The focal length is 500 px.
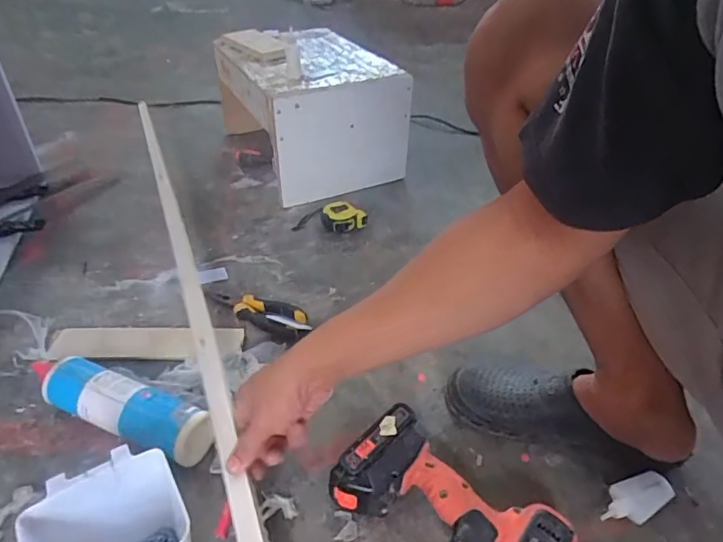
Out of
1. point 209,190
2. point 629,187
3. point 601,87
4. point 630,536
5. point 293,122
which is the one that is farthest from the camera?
point 209,190

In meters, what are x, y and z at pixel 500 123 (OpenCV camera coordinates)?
(0.135, -0.143, 0.490)

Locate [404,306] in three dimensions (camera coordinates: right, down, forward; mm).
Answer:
(39, 32, 455)

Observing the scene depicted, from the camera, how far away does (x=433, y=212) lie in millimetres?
1030

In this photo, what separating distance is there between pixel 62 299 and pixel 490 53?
728mm

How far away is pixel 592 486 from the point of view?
22.74 inches

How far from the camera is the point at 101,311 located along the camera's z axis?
2.564 feet

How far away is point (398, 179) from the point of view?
112.8cm

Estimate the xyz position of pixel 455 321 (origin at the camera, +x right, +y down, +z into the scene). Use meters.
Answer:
(0.085, 0.046, 0.454)

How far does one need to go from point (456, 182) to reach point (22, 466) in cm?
86.9

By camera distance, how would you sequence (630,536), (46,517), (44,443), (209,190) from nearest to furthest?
(46,517) → (630,536) → (44,443) → (209,190)

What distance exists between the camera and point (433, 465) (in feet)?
1.759

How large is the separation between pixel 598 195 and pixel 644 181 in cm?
2.8

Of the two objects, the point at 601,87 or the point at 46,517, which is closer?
the point at 601,87

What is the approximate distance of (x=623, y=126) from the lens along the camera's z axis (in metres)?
0.286

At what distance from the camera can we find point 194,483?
22.07 inches

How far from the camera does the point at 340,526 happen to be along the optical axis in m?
0.535

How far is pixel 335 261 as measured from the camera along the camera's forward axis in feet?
2.965

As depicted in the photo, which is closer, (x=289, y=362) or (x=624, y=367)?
(x=289, y=362)

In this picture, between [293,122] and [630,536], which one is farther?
[293,122]

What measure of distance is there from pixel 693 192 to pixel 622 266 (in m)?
0.146

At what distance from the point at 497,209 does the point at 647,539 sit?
0.398 metres
